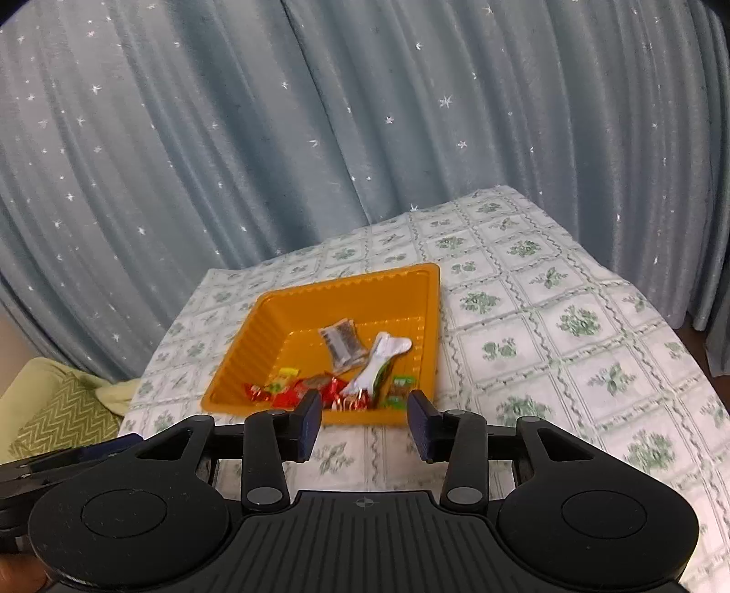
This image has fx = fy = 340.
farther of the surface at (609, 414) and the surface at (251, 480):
the surface at (609, 414)
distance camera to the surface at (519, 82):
24 inches
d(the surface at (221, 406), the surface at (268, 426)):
12 inches
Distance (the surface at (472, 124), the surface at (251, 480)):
30 inches
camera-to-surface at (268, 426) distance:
3 inches
